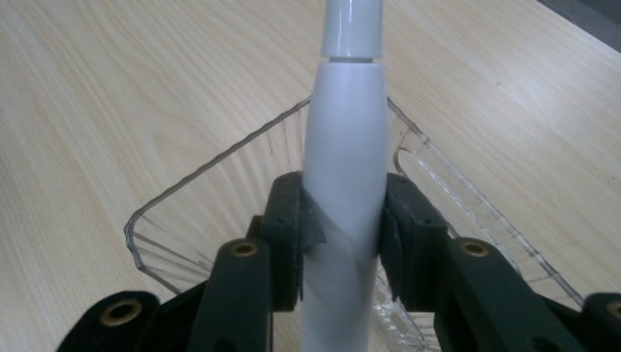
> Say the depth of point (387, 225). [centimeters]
approximately 8.7 cm
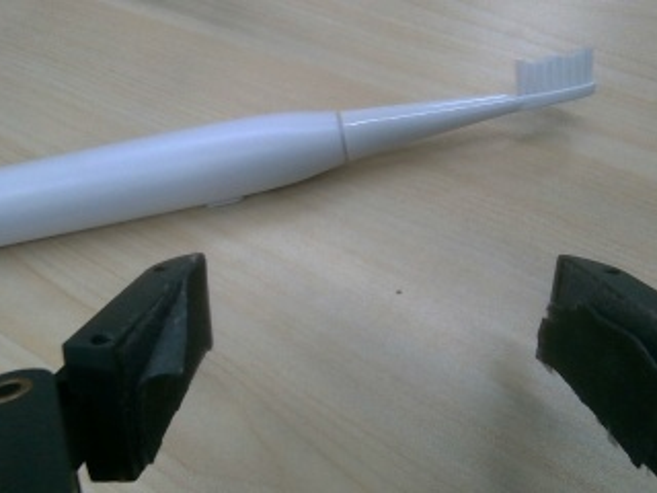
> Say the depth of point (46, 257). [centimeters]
approximately 15.8 cm
